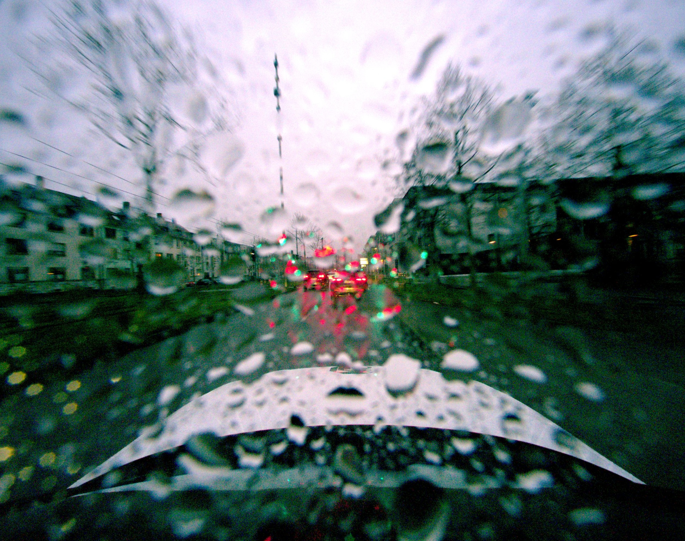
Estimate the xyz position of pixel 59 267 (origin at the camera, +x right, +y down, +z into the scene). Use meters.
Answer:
(-37.37, -0.19, 33.32)

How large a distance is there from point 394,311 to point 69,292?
46.4 metres

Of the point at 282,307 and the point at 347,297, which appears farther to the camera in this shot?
the point at 347,297

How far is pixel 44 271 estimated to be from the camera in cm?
3148

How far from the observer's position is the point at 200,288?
30.0 metres

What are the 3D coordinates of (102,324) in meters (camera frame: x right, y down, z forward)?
(-6.88, 1.55, 7.21)

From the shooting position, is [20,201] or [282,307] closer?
[282,307]

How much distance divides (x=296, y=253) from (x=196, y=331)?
1773cm

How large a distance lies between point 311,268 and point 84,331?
47.5 ft

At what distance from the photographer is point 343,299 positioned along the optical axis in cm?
1191

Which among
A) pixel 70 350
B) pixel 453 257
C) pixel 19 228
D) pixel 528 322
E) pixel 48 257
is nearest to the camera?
pixel 70 350

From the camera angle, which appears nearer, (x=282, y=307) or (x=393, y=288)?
(x=282, y=307)

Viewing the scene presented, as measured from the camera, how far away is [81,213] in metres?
37.4

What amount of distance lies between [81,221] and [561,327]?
5272cm

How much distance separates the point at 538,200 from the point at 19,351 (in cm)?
2053

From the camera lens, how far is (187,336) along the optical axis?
6.47 meters

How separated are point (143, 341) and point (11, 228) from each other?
40562 millimetres

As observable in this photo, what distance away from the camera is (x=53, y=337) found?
18.9ft

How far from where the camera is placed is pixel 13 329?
7530mm

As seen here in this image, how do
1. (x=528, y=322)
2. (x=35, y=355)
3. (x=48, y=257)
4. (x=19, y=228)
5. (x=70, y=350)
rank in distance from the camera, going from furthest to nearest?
(x=48, y=257), (x=19, y=228), (x=528, y=322), (x=70, y=350), (x=35, y=355)

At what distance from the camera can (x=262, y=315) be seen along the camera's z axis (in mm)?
8679

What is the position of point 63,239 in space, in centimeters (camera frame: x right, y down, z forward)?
(-3734, -375, 3365)

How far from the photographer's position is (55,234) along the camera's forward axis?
108 ft
